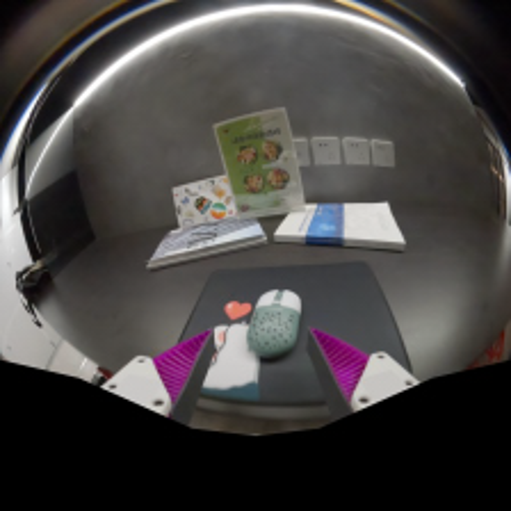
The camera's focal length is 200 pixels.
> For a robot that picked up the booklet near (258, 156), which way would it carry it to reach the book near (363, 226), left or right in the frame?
right
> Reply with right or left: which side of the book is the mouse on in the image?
left
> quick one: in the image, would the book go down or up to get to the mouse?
down
